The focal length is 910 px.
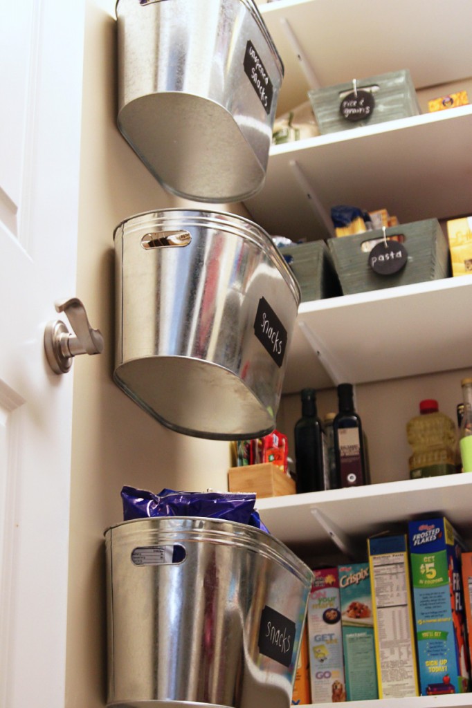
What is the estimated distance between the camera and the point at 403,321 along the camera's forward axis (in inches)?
71.0

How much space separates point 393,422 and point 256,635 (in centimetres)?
94

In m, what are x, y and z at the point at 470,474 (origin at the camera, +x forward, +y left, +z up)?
(1.55, -0.40, -0.21)

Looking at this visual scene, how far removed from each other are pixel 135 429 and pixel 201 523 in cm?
27

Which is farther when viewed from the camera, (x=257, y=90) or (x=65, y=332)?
(x=257, y=90)

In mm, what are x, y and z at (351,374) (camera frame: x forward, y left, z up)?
(2027, -259, -46)

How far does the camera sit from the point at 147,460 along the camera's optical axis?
4.58 feet

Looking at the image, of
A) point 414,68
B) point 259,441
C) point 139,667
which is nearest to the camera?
point 139,667

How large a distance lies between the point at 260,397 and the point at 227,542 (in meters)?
0.26

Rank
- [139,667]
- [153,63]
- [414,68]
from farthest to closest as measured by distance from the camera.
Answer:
[414,68], [153,63], [139,667]

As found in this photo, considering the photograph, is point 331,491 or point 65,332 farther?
point 331,491

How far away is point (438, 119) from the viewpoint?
1828 mm

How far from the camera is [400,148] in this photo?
1924 mm

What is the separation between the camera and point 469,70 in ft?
7.21

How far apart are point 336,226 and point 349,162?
0.49ft

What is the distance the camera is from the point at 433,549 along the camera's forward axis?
1653 mm

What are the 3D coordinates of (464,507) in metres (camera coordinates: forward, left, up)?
(1.68, -0.42, -0.28)

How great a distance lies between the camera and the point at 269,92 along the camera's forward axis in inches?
61.7

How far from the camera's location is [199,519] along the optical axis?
1.14 meters

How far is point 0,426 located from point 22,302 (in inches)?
5.0

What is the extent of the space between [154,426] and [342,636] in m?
0.59

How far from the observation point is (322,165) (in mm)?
1973
